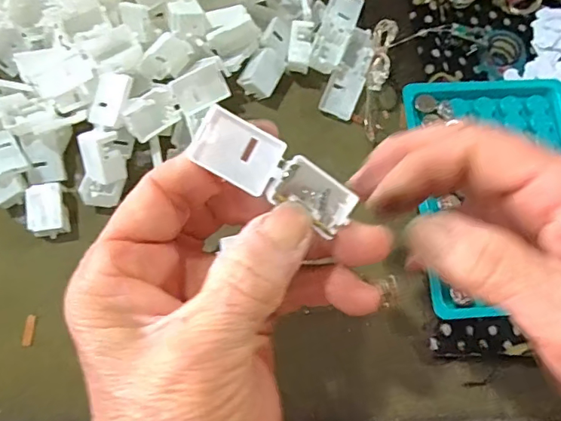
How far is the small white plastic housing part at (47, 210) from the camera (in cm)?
25.6
